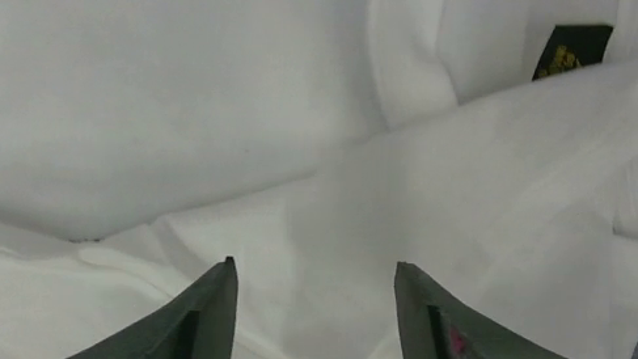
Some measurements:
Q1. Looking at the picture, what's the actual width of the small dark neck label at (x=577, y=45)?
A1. About 0.6 in

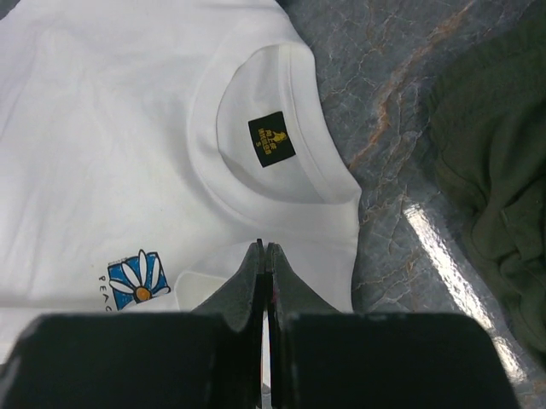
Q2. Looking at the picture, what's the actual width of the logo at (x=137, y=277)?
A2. About 1.8 in

